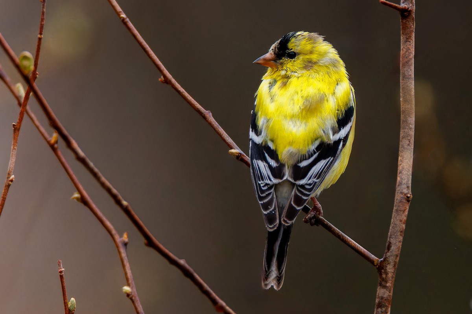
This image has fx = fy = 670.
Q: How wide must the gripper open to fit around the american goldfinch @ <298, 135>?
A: 4.6 centimetres
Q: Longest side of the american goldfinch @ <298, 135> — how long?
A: 11.8 centimetres
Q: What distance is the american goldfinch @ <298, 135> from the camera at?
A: 30.1 centimetres
